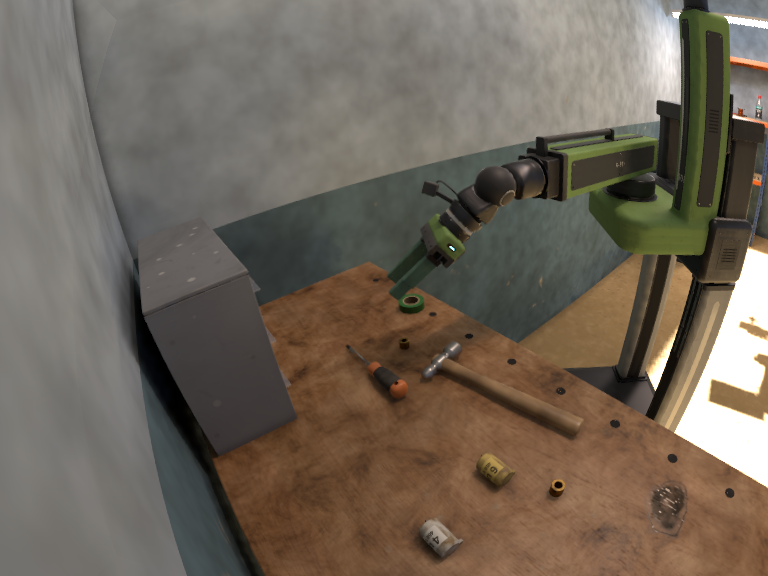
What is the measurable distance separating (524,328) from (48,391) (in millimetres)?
2185

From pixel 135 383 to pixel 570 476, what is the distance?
1.997ft

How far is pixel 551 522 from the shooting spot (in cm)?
43.5

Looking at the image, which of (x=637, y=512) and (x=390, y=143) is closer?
(x=637, y=512)

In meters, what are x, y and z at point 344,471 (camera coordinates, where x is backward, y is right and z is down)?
(-0.563, -0.061, 0.282)

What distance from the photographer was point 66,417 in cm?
18.0

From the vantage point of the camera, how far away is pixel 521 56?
4.611 feet

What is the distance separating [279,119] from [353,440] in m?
0.836

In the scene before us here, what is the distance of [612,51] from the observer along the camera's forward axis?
1.799 meters

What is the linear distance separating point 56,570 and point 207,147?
998mm

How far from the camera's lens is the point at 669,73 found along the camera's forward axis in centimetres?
242.1

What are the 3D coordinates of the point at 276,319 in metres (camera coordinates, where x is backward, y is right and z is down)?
(-0.975, -0.272, 0.080)

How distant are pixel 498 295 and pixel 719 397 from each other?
1333 millimetres

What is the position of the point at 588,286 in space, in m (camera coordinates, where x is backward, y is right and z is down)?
(-2.471, 1.404, -0.010)

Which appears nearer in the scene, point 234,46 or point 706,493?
point 706,493

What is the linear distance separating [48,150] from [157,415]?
36.4cm

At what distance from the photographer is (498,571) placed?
390 millimetres

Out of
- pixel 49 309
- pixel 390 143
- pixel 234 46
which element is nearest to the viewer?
pixel 49 309

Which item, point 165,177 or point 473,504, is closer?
point 473,504

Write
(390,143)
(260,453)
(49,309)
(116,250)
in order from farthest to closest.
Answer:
1. (390,143)
2. (116,250)
3. (260,453)
4. (49,309)

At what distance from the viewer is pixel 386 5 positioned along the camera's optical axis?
3.337 feet

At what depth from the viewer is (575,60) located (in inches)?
63.79

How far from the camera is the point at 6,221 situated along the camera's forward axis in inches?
6.79
